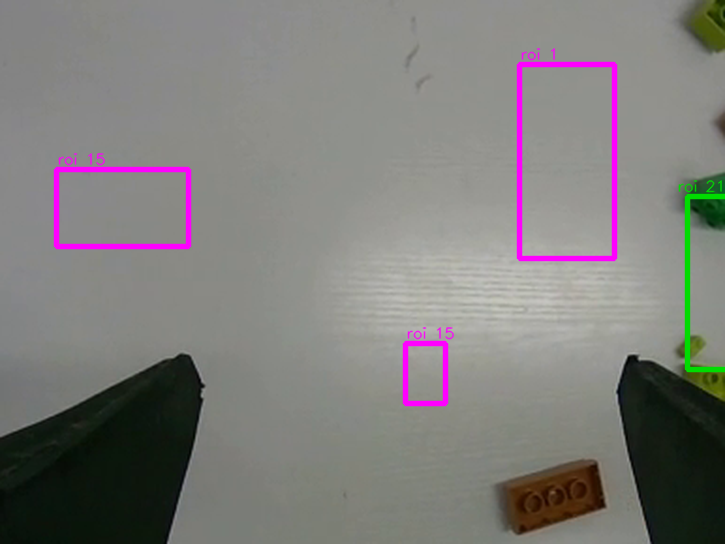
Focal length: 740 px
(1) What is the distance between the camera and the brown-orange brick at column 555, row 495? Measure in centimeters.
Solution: 47.1
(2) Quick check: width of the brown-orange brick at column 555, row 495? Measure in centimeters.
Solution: 3.5
